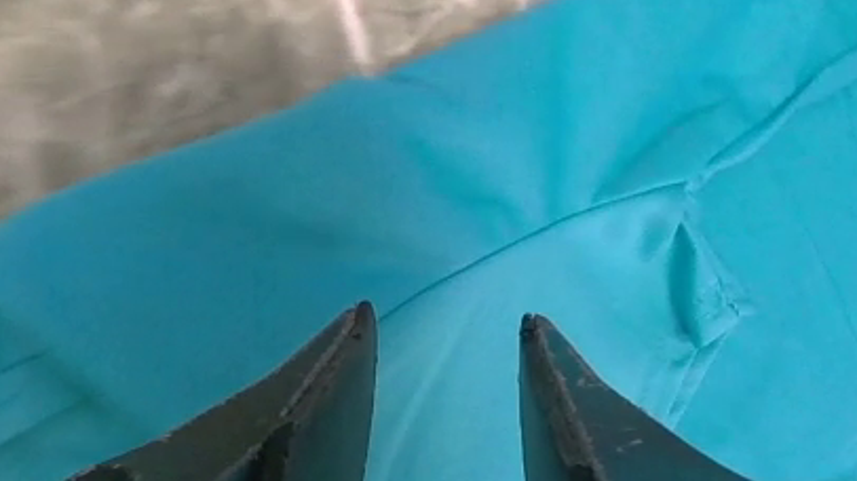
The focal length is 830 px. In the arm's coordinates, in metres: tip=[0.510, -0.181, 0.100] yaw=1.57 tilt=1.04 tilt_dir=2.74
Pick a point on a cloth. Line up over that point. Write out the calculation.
Cloth: pixel (792, 165)
Where the gripper would land: (295, 308)
Error right in the image ≈ 0.207 m
Error up in the image ≈ 0.053 m
Image right, in the arm's axes = (cos(yaw), sin(yaw)) = (cos(1.57), sin(1.57)) = (0.001, 1.000)
Image up, in the arm's axes = (-sin(yaw), cos(yaw)) = (-1.000, 0.001)
Move = error right · image right + error up · image up = 0.207 · (0.001, 1.000) + 0.053 · (-1.000, 0.001) = (-0.053, 0.207) m
New position = tip + move = (0.510, -0.181) + (-0.053, 0.207) = (0.457, 0.026) m
Length of the move = √((-0.053)² + 0.207²) = 0.214 m
Already lined up (within 0.02 m)? 0.214 ≥ 0.02, so no
